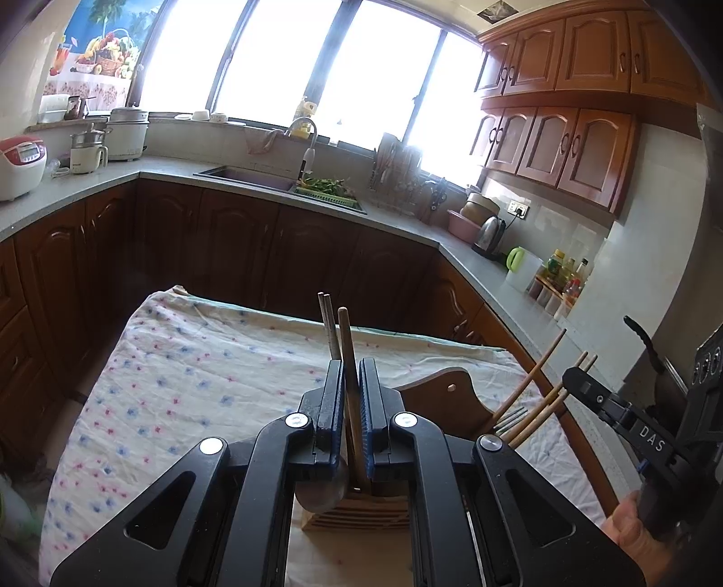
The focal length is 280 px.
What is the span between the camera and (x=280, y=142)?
1.378 m

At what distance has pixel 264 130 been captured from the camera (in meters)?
1.333

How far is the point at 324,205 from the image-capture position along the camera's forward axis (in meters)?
1.095

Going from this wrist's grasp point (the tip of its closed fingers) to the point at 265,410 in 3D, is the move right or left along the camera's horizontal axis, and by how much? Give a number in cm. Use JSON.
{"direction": "left", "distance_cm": 9.7}

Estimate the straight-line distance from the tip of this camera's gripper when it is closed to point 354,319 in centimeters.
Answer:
124.5

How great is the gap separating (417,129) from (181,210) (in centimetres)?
150.1

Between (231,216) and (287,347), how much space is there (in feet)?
2.835

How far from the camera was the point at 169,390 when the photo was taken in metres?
0.269

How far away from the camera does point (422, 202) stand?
58.68 inches

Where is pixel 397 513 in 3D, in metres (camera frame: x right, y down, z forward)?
(0.037, 0.161, 0.159)

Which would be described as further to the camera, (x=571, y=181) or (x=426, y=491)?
(x=571, y=181)

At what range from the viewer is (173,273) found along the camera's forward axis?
115.0cm

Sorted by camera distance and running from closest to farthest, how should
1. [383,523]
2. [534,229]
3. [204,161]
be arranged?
[383,523] → [534,229] → [204,161]

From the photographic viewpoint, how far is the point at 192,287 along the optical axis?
119.8cm

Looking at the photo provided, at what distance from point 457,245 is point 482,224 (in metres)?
0.280

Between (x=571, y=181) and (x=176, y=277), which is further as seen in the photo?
(x=176, y=277)

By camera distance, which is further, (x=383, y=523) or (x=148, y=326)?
(x=148, y=326)

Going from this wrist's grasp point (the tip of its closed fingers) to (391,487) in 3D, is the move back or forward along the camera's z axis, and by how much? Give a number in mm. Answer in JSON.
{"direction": "forward", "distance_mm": 24}

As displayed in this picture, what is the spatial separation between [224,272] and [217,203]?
0.319 metres

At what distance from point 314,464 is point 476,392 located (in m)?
0.472

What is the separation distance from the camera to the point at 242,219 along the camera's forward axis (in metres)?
1.075

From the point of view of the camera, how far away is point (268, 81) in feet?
4.417

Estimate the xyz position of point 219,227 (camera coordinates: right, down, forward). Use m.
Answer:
(-0.546, -0.294, 1.075)

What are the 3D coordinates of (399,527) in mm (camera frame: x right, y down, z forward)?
(48, 212, 188)

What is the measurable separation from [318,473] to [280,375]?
30.6 centimetres

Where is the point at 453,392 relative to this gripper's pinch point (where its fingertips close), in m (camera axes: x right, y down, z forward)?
(0.076, 0.035, 0.052)

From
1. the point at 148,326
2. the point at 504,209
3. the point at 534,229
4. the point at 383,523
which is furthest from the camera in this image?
the point at 504,209
